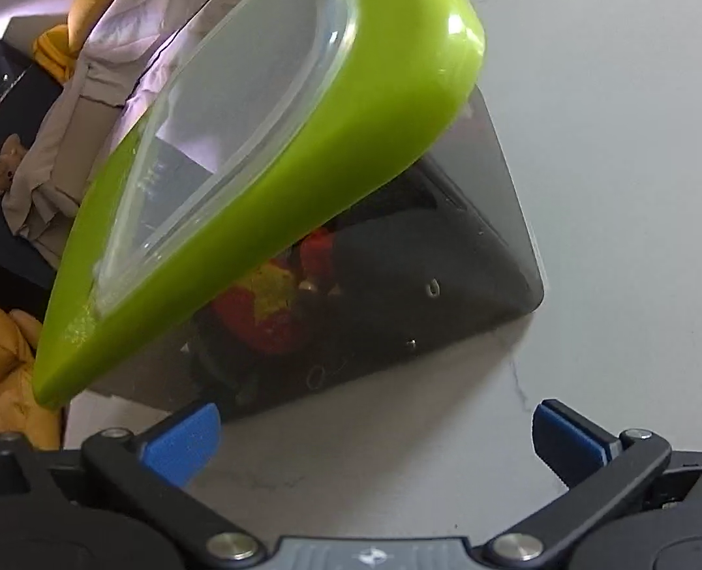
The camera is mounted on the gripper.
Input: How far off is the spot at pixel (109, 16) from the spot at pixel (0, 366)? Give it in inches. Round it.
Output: 49 inches
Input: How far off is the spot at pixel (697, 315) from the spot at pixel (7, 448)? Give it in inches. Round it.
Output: 9 inches
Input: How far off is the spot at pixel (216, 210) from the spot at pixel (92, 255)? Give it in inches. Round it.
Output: 6 inches
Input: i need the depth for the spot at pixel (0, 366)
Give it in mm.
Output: 740 millimetres
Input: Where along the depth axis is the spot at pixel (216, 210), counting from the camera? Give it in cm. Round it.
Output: 16 centimetres
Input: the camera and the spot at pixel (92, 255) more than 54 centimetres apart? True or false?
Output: false
